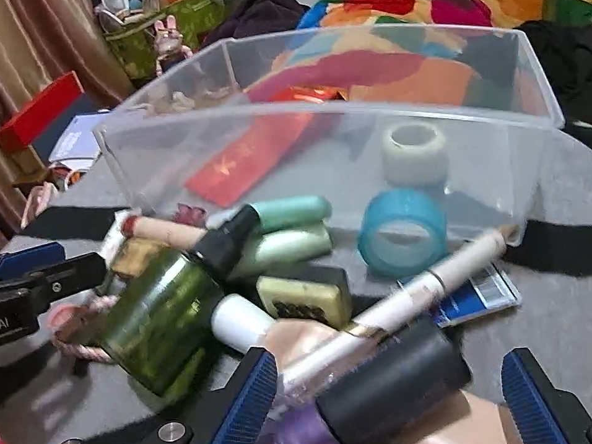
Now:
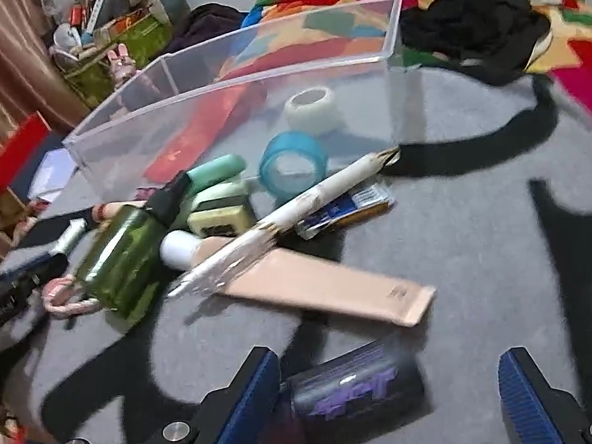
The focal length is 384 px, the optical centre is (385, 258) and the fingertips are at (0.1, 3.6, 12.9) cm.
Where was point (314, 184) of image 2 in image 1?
[428, 264]
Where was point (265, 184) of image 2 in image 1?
[362, 248]
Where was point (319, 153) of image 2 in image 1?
[439, 224]
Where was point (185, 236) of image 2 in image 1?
[251, 310]
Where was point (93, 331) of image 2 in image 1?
[112, 392]
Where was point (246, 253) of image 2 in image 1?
[345, 363]
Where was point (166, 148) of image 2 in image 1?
[218, 154]
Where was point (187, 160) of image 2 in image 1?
[246, 178]
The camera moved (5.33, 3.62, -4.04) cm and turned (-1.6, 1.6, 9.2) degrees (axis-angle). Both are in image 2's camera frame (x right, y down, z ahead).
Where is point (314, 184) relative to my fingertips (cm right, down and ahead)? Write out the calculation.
In image 1: (428, 264)
Lens distortion: small
Without the rotation = (428, 264) rotated by (1.6, -1.6, -9.2) degrees = (417, 247)
Disparity in x = 417 - 314 = 103 px
Pixels from centre = 417 - 385 = 32 px
Depth = (focal length × move right - pixels from centre × move ahead) / disparity = (384 × 5.33 - 32 × (-4.04)) / 103 = (2046.72 - (-129.28)) / 103 = 2176 / 103 = 21.1 cm
Right of the camera = (x - centre x) × depth / focal length = (314 - 385) × 21.1 / 384 = -3.9 cm
Down from the camera = (y - centre y) × depth / focal length = (184 - 258) × 21.1 / 384 = -4.1 cm
Offset = (right, down, depth) - fingertips = (-3.9, -4.1, 21.1) - (0.1, 3.6, 12.9) = (-4.0, -7.7, 8.2) cm
If I closed now, would that point be between the fingertips? no
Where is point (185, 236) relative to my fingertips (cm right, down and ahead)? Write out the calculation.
In image 1: (251, 310)
Lens distortion: significant, but it mostly cancels in the depth
Without the rotation = (251, 310) rotated by (1.6, -1.6, -9.2) degrees = (249, 321)
Disparity in y = 321 - 236 = 85 px
Pixels from centre = 321 - 258 = 63 px
Depth = (focal length × move down - pixels from centre × move ahead) / disparity = (384 × 3.62 - 63 × (-4.04)) / 85 = (1390.08 - (-254.52)) / 85 = 1644.6 / 85 = 19.3 cm
Right of the camera ≈ -11.2 cm
Down from the camera ≈ -1.2 cm
Offset = (right, down, depth) - fingertips = (-11.2, -1.2, 19.3) - (0.1, 3.6, 12.9) = (-11.3, -4.8, 6.4) cm
If I closed now, would that point be between the fingertips? no
